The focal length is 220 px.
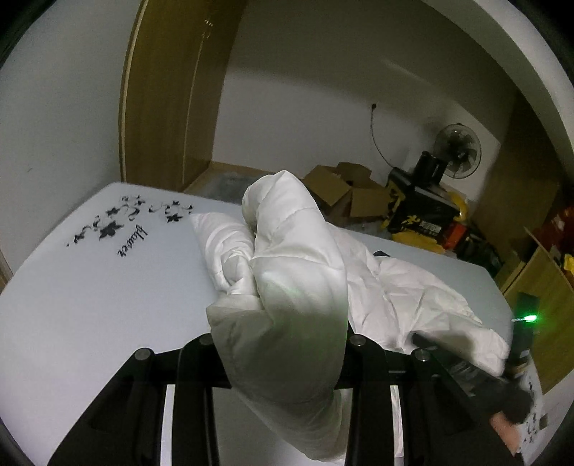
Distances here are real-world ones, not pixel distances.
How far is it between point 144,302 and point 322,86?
1675 mm

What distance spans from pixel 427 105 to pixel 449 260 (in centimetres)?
142.3

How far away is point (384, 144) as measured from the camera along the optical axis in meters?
1.525

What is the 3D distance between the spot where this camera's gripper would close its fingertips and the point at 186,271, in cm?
28.1

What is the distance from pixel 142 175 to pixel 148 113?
0.275m

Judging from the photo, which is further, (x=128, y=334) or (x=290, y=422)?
(x=128, y=334)

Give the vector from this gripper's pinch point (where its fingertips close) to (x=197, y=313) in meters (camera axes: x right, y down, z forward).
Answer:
(-0.129, 0.075, 0.166)

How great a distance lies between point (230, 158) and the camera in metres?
1.685

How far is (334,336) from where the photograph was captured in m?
0.077

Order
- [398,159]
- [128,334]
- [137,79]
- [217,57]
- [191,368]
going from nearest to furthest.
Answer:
[191,368]
[128,334]
[137,79]
[217,57]
[398,159]

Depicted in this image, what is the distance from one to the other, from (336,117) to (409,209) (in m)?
0.868

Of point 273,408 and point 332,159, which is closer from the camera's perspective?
point 273,408

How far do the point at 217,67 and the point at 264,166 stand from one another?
0.887 metres

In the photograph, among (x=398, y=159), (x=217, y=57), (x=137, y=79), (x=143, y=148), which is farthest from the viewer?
(x=398, y=159)

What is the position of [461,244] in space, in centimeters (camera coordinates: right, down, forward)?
(160.4, 4.7, 153.0)

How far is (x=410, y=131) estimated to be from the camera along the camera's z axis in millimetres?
1423

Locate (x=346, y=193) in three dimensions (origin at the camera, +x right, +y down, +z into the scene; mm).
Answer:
(356, -266, 1222)

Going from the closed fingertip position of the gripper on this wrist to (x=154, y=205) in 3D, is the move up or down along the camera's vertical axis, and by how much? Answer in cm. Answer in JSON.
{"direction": "up", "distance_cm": 12.0}

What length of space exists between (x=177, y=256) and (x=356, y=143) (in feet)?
5.255

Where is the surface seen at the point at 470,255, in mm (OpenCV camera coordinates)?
(1692, 145, 1478)

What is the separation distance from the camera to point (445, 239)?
151.9 cm

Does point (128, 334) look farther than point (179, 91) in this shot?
No

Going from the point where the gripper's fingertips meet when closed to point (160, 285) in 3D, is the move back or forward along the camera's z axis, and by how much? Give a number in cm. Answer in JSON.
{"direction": "forward", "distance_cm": 18.5}

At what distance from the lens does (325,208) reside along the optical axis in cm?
136.4

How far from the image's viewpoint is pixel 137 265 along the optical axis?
0.330m

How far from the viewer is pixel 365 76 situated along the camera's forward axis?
4.035ft

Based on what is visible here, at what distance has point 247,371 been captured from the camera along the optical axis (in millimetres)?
73
